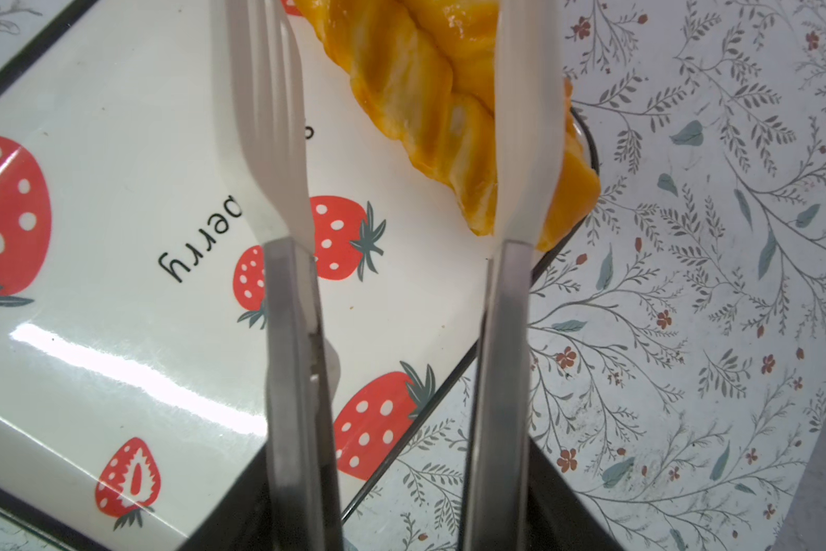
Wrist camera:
For the strawberry tray @ column 109, row 155 to get to the twisted loaf @ column 407, row 51, it must be dragged across the image to the right.
Considering only the image's vertical axis, the way the strawberry tray @ column 109, row 155 lies from the twisted loaf @ column 407, row 51 is down.
